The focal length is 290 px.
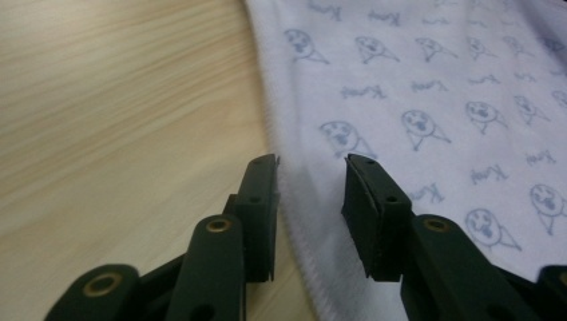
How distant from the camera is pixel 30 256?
8.5 cm

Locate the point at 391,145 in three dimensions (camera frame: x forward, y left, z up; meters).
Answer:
(0.137, -0.051, 0.007)

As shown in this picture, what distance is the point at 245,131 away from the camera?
129mm

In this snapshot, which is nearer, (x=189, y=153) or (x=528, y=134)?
(x=189, y=153)

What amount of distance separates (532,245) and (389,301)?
0.092 m

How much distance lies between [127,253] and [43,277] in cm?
2.2

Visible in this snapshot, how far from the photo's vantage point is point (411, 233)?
69 mm

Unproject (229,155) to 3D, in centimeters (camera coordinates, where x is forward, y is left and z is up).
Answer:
(12.1, 2.3, 0.2)

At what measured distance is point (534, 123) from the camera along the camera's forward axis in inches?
7.57

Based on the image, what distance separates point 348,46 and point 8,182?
0.167 metres

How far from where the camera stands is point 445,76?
18.7cm

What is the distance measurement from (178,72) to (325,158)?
79 mm

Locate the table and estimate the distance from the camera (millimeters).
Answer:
(121,106), 117 millimeters

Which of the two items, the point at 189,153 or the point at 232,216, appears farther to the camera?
the point at 189,153

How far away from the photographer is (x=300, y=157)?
10.7cm

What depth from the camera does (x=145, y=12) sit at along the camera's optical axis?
0.146m

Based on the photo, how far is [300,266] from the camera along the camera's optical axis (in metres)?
0.089

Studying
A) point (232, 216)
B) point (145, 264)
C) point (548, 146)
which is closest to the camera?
point (232, 216)
